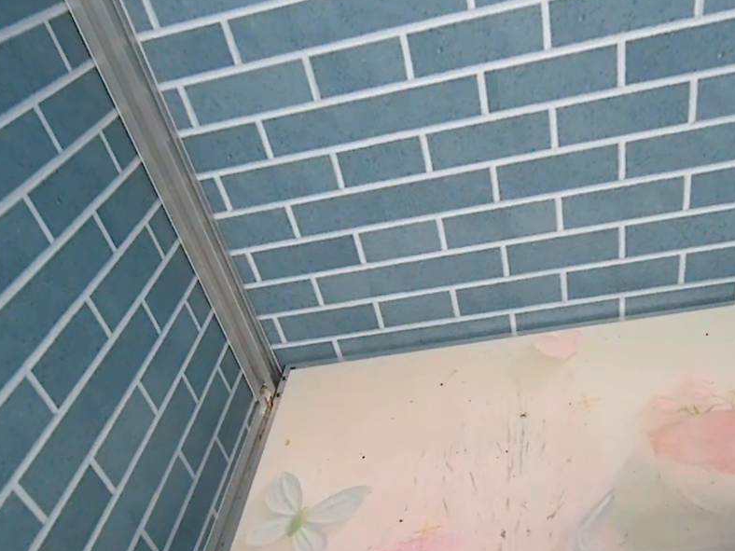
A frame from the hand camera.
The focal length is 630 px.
Q: I'm checking: the spot at pixel 589,296 further than 50 centimetres from the camera? Write 1 for yes and 0 for no.
A: 1
Q: I'm checking: the spot at pixel 97,89 further than 47 centimetres from the camera? Write 1 for yes and 0 for no.
A: 1
Q: I'm checking: the spot at pixel 672,202 further than 31 centimetres from the camera? Write 1 for yes and 0 for no.
A: 1
